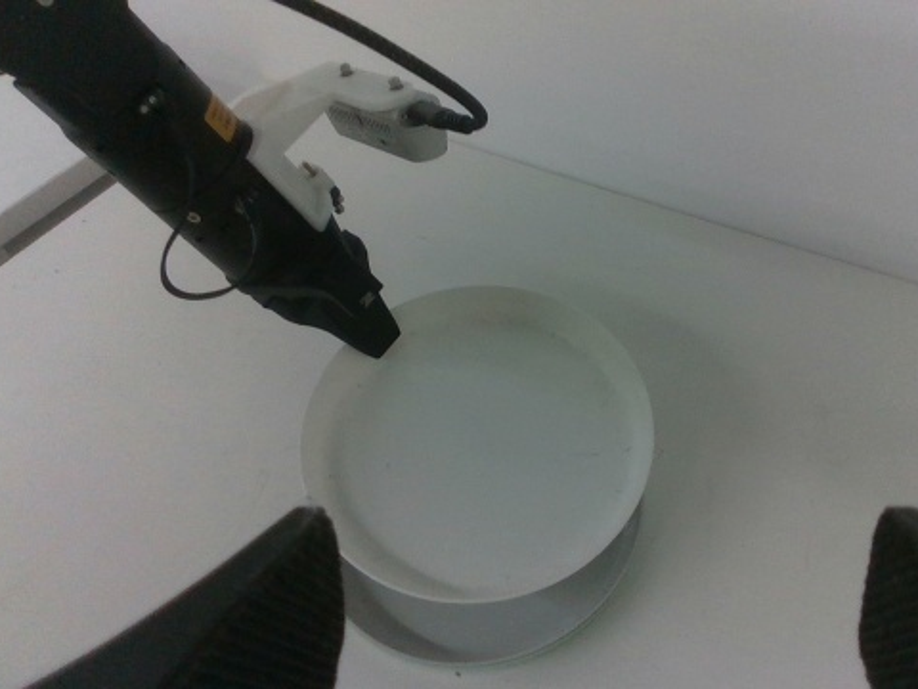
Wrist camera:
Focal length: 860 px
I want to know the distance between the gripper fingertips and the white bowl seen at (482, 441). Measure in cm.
40
